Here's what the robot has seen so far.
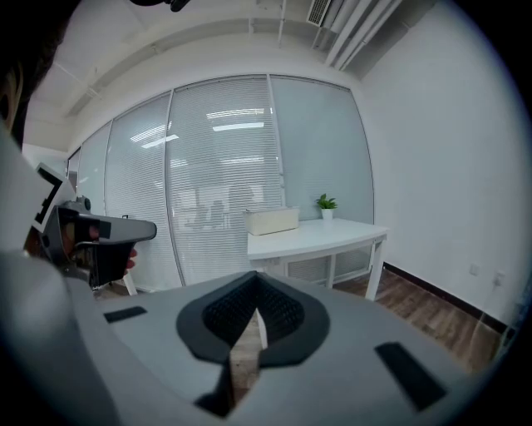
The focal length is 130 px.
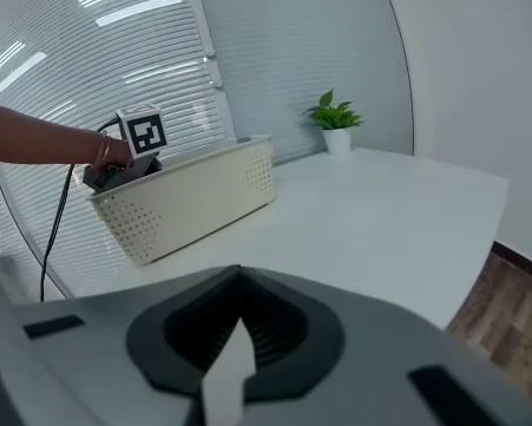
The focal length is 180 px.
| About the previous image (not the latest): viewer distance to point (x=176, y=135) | 97.2 centimeters |
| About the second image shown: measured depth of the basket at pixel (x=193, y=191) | 27.1 centimeters |
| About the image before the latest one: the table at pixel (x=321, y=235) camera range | 58.8 centimeters |
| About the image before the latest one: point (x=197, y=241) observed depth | 107.2 centimeters |
